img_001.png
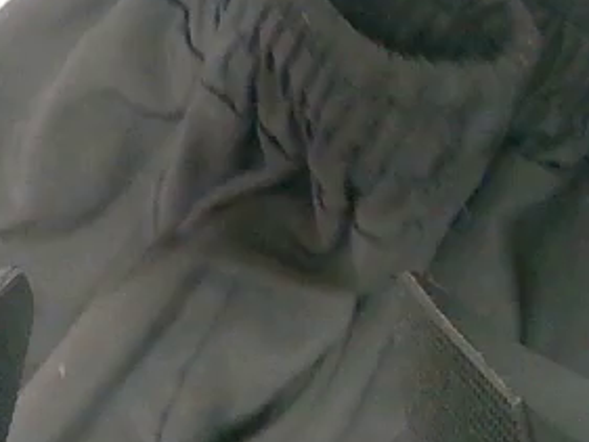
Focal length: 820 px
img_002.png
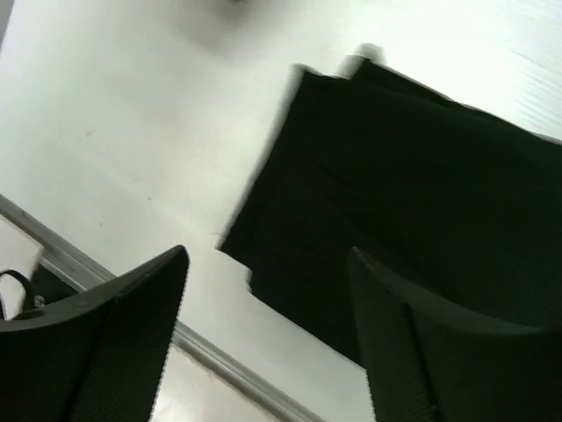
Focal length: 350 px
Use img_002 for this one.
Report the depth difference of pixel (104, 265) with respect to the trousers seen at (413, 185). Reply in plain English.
The additional distance from the camera to pixel (104, 265), beyond the trousers seen at (413, 185), is 0.124 m.

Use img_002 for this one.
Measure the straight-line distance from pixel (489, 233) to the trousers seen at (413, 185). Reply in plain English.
Pixel (489, 233) and the trousers seen at (413, 185) sit about 0.072 m from each other.

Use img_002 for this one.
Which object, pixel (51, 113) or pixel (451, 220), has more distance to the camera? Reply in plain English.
From the camera's viewpoint, the farther of pixel (51, 113) and pixel (451, 220) is pixel (51, 113).

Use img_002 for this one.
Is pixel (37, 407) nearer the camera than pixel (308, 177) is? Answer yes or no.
yes

